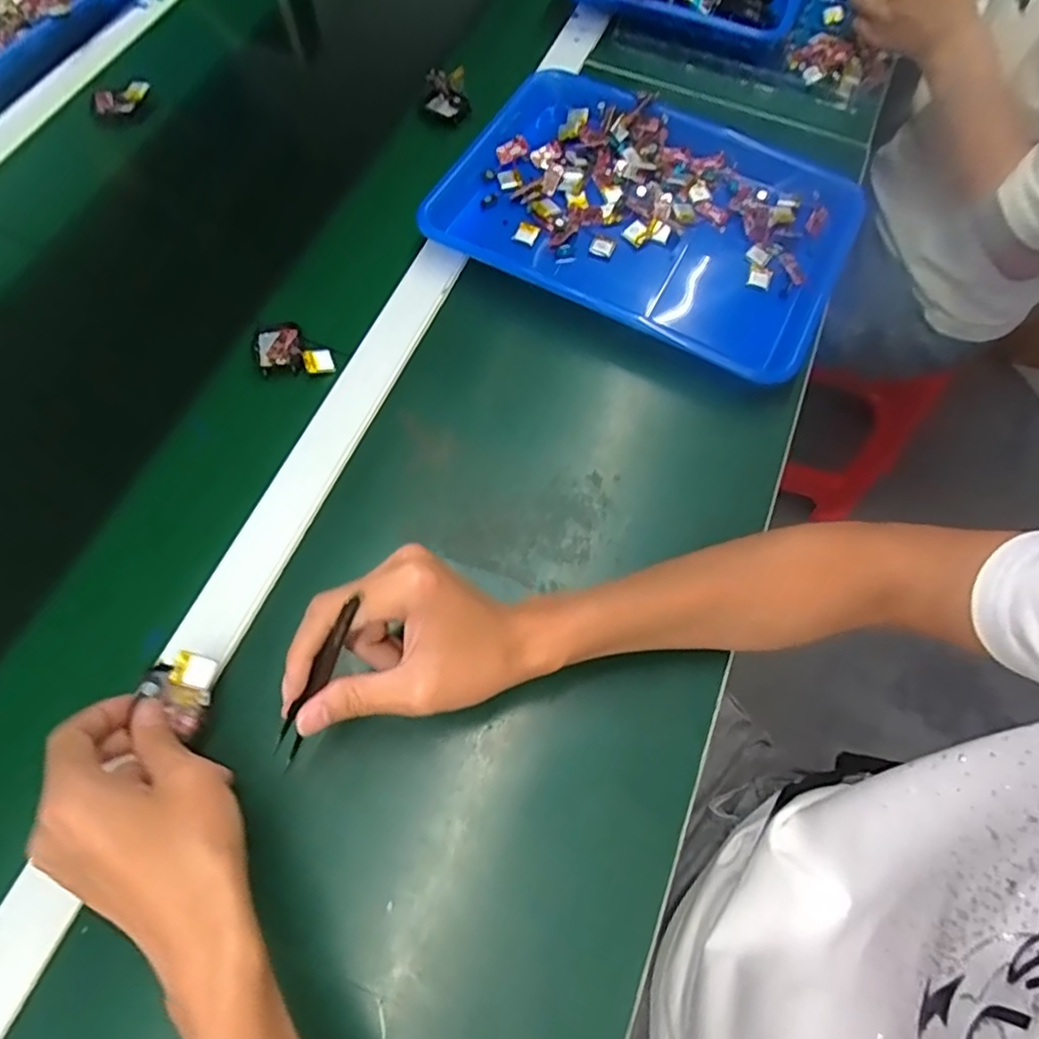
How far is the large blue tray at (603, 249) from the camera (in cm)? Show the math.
Edges: (472, 144), (830, 300)
Physical size ≈ 34.9 cm
Size in the image = √((830 - 472)² + (300 - 144)²) = 391 px
Focal length ≈ 640 px
Depth = focal length · physical size / size in the image = 640 · 34.9 / 391 = 57.1 cm
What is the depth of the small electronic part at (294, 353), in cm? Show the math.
Edges: (252, 350), (331, 350)
Physical size ≈ 6.3 cm
Size in the image = 331 - 252 = 79 px
Depth = focal length · physical size / size in the image = 640 · 6.3 / 79 = 51.0 cm
